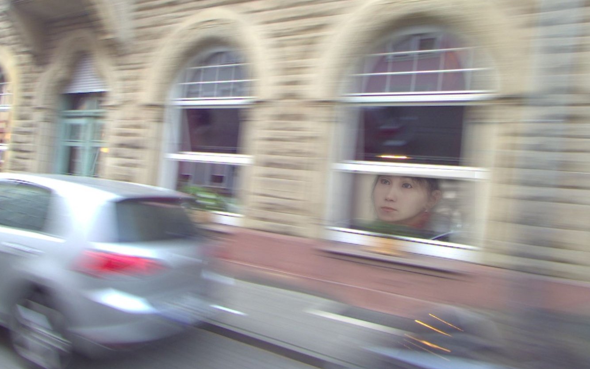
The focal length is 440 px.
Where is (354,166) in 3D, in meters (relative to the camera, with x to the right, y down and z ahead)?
(0.83, -0.25, 6.33)

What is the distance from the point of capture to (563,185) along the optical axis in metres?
4.94

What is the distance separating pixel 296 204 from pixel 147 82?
145 inches

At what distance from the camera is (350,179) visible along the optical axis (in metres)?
6.72

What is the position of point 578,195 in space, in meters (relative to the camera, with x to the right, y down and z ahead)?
(2.98, 0.12, 4.87)

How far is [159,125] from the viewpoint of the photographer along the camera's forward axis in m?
7.71

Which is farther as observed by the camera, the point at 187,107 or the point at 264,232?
the point at 187,107

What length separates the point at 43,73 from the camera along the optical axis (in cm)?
918

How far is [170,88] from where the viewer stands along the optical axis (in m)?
7.81

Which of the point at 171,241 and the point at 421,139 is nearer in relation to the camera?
the point at 171,241

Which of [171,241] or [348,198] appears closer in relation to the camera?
[171,241]

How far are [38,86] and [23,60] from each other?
87 centimetres

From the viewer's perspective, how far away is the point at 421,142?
53.6 ft

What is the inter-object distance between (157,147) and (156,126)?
358 millimetres

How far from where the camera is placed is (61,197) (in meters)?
3.42

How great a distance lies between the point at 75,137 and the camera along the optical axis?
362 inches

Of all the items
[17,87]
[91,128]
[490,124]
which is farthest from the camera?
[17,87]

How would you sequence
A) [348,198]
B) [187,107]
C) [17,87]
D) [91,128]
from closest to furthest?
[348,198] → [187,107] → [91,128] → [17,87]

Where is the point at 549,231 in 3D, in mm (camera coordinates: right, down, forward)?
(2750, 493, 4962)

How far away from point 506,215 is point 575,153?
902 mm

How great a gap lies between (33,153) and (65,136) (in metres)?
0.77

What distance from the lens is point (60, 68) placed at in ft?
29.4

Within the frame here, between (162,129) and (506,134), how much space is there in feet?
17.8
